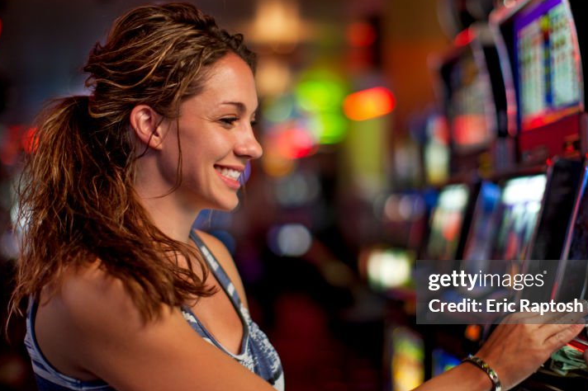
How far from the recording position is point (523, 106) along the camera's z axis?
9.20 ft

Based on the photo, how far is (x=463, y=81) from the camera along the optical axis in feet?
11.6

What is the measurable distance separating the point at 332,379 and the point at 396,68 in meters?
3.00

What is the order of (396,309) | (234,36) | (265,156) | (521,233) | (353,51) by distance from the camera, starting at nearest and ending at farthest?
(234,36) < (521,233) < (396,309) < (353,51) < (265,156)

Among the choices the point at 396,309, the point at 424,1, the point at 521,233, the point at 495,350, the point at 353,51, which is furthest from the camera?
the point at 353,51

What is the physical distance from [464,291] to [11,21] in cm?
560

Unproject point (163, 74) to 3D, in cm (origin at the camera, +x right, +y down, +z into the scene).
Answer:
(-24, -22, 149)

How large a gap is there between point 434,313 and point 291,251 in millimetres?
14037

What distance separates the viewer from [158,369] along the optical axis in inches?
50.2

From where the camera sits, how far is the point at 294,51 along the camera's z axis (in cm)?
974

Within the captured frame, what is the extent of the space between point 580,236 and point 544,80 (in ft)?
3.13

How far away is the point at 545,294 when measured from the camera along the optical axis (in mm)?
1872

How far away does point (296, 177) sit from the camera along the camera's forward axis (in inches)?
794

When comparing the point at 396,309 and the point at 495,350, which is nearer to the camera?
the point at 495,350

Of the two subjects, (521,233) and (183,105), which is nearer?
(183,105)

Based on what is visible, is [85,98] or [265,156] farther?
[265,156]

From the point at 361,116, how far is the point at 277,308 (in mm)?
3097

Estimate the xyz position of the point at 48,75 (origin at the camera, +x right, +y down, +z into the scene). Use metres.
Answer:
(-3.21, -1.57, 10.59)

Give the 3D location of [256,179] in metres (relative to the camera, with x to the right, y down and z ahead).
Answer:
(-0.63, -0.27, 13.37)

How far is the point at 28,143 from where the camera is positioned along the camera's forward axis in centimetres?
166

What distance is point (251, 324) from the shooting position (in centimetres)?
171

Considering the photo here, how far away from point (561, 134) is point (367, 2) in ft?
14.7

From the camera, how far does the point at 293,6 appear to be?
692cm
